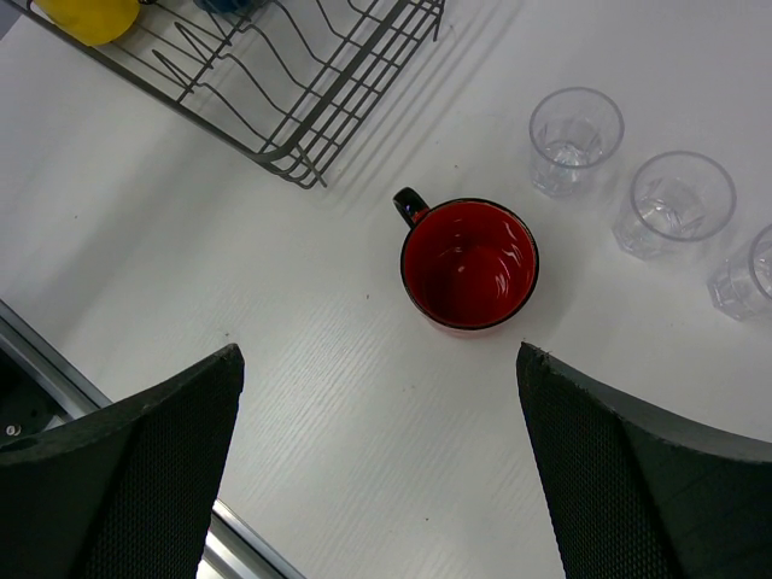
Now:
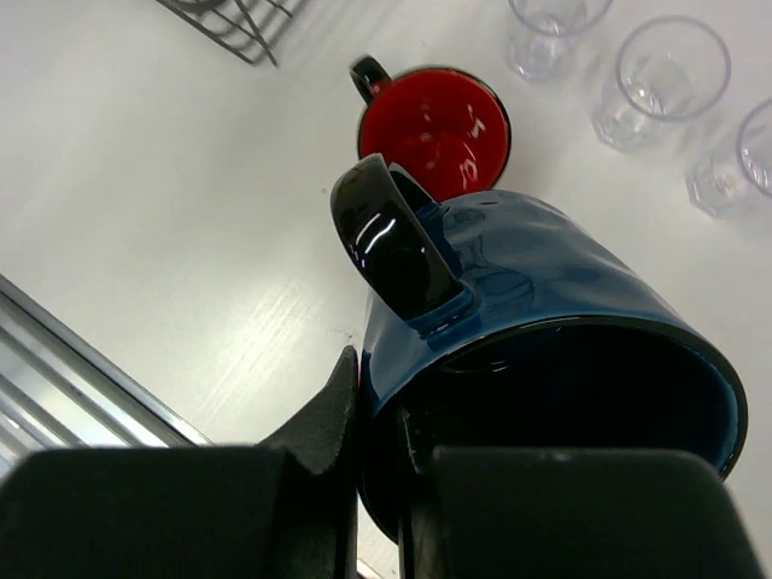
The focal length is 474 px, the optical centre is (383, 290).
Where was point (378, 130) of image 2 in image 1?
[418, 250]
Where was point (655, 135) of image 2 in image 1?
[672, 249]
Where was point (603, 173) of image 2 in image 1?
[627, 279]
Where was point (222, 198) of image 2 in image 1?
[275, 302]
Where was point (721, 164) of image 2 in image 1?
[739, 273]
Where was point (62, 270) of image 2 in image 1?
[129, 367]
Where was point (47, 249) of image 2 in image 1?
[118, 347]
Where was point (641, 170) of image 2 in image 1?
[662, 277]
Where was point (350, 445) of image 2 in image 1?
on the gripper
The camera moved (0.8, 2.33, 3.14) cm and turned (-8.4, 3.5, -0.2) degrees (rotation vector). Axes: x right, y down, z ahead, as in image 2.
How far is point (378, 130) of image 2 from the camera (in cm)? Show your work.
In image 1: (418, 250)
Lens distortion: small
Corrected for the turn = (418, 250) rotated by (8.4, -3.5, 0.2) degrees = (390, 179)
Shift in y = 179 − 130 = 49 px
Pixels from centre = 179 − 290 = -111 px
Depth = (focal length × move down − pixels from centre × move ahead) / shift = (474 × 2.33 − (-111) × 3.14) / 49 = (1104.42 − (-348.54)) / 49 = 1452.96 / 49 = 29.7 cm
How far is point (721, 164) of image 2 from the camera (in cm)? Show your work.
In image 1: (739, 273)
Lens distortion: small
Corrected for the turn = (739, 273) rotated by (8.4, -3.5, 0.2) degrees = (701, 206)
Shift in y = 206 − 164 = 42 px
Pixels from centre = 206 − 290 = -84 px
Depth = (focal length × move down − pixels from centre × move ahead) / shift = (474 × 2.33 − (-84) × 3.14) / 42 = (1104.42 − (-263.76)) / 42 = 1368.18 / 42 = 32.6 cm
